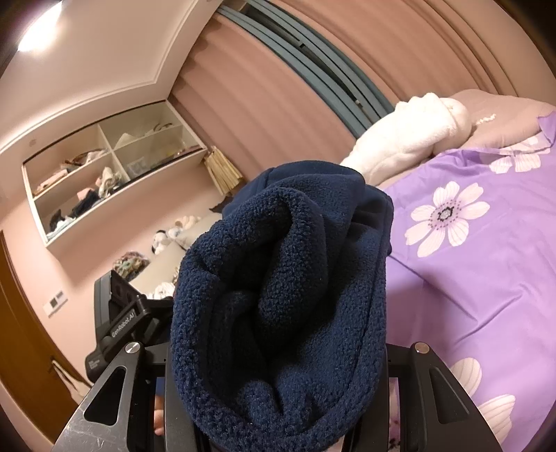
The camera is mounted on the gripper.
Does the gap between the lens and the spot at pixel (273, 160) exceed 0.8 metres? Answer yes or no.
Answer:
yes
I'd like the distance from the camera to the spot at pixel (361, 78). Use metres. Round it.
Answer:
1.0
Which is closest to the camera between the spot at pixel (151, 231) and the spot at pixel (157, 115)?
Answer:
spot at pixel (151, 231)
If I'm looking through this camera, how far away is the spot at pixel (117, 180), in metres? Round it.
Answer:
1.2
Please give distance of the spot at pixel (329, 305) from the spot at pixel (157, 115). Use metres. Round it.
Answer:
2.4
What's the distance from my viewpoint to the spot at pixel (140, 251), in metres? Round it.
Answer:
1.3
